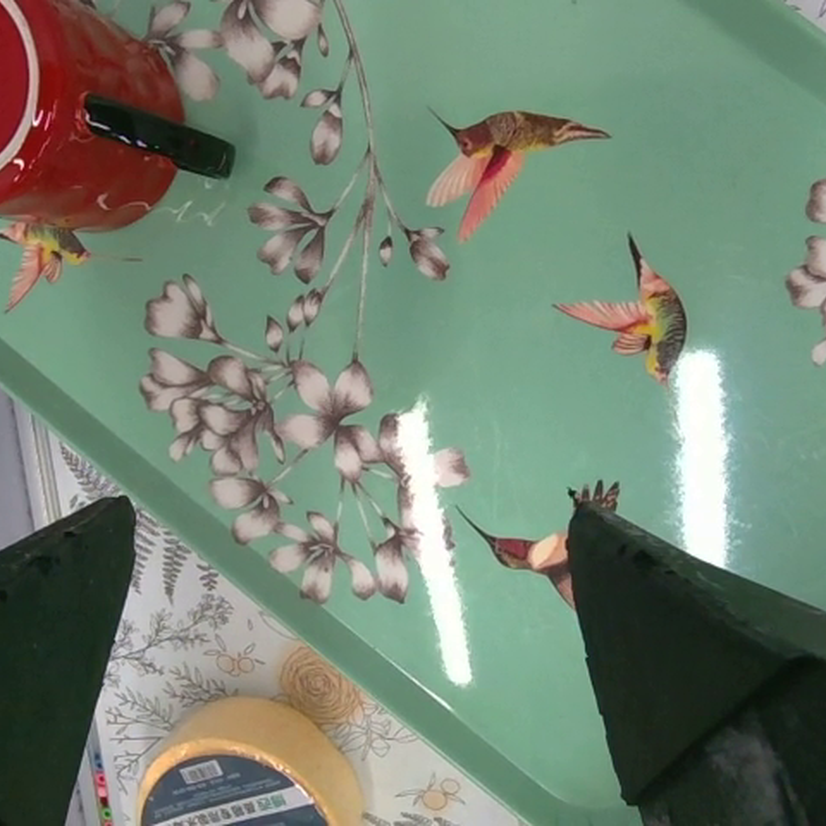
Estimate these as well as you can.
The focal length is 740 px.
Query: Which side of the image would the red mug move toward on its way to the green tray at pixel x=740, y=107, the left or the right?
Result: right
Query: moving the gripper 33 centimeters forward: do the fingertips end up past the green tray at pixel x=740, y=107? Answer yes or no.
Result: yes
